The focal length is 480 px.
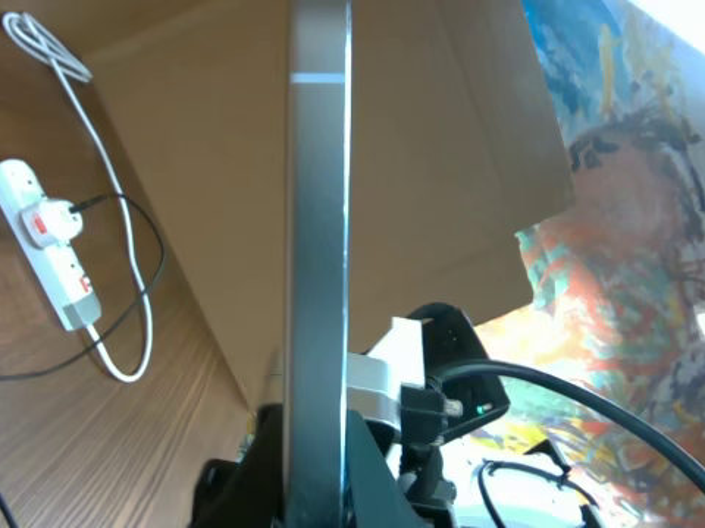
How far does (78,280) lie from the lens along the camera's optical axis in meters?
0.545

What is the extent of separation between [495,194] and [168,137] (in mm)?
645

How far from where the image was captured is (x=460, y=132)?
0.913 m

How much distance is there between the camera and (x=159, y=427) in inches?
25.37

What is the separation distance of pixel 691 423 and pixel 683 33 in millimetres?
2291

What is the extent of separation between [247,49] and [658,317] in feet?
9.385

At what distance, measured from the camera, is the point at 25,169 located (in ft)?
1.713

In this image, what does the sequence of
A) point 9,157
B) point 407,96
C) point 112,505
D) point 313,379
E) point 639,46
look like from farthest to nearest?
1. point 639,46
2. point 407,96
3. point 9,157
4. point 112,505
5. point 313,379

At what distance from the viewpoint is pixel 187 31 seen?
32.93 inches

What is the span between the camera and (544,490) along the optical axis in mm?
413

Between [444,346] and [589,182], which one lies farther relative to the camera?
[589,182]

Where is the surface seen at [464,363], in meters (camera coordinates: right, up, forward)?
(0.054, -0.048, 0.233)

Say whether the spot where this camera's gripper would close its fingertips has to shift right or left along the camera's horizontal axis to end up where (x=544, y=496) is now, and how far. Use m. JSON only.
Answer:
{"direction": "right", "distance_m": 0.169}

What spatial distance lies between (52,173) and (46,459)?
381mm

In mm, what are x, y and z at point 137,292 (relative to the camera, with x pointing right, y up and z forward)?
(-340, -45, 726)

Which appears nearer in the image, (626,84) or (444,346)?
(444,346)

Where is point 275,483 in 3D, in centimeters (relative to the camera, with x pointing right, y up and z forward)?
(-1.1, -3.1, 6.6)

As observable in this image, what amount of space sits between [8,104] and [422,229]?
0.703m

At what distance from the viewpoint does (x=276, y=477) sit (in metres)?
0.068

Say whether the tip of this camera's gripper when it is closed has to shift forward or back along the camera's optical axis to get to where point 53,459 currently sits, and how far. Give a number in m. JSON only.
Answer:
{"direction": "forward", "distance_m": 0.342}

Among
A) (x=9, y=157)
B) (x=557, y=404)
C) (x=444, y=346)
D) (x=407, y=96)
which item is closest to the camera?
(x=444, y=346)

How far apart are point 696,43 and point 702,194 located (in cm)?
112.9

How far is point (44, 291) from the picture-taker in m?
0.513

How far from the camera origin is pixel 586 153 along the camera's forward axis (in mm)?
2577

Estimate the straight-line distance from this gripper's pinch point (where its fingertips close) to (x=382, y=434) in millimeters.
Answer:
50

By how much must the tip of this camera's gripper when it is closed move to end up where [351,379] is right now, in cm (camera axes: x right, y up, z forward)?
(0.7, 0.0, 4.5)

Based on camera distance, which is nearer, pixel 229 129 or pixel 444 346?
pixel 444 346
